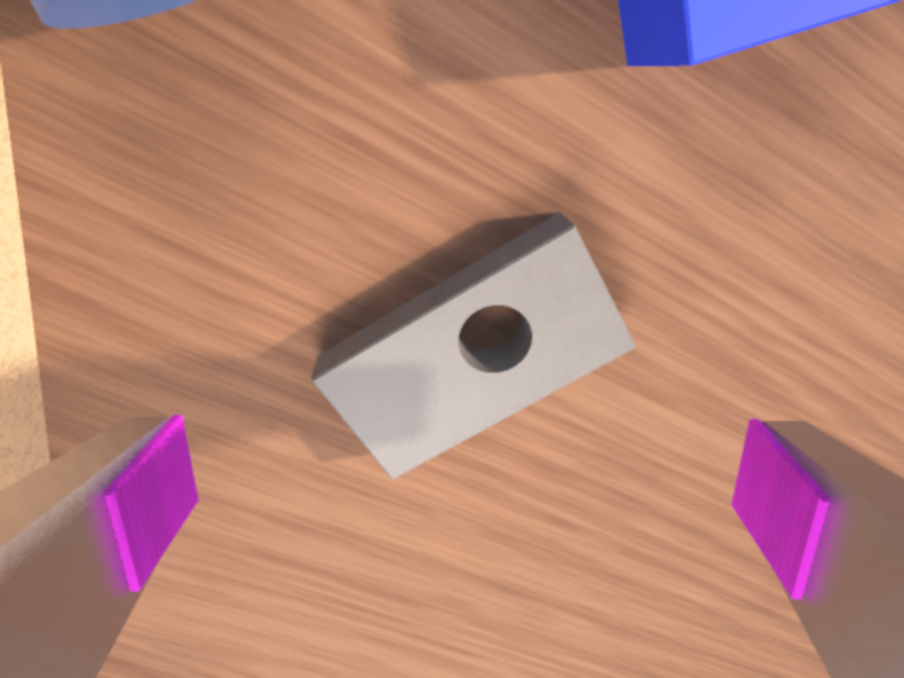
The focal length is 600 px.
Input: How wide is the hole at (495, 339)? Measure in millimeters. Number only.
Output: 16
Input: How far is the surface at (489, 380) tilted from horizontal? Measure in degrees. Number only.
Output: 1
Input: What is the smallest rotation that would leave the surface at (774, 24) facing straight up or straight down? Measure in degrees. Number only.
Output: 0
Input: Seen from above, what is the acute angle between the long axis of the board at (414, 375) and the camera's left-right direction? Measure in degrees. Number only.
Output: 31
